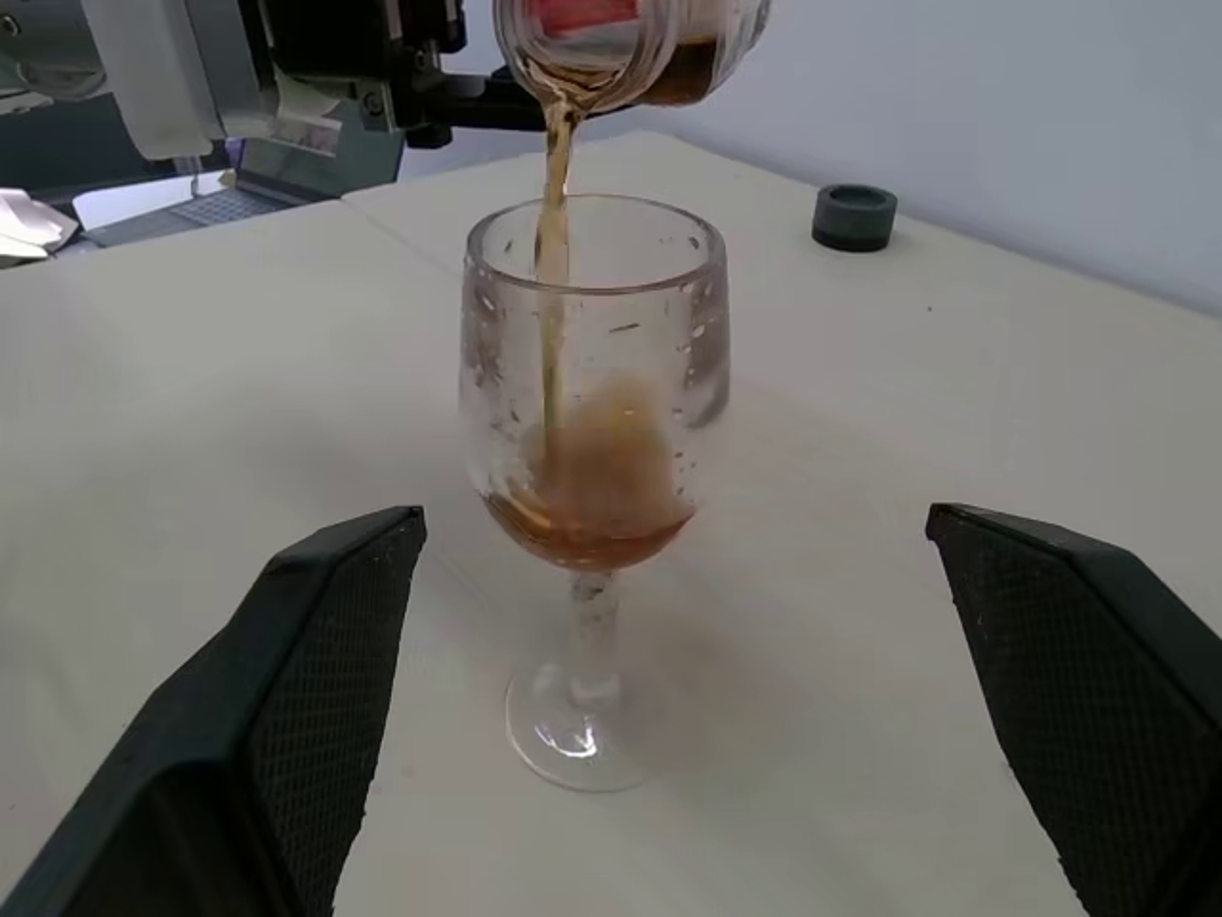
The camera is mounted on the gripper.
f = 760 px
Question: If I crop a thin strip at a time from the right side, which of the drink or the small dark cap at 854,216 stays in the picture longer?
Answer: The drink.

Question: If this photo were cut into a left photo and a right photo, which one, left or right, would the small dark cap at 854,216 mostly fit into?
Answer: Right.

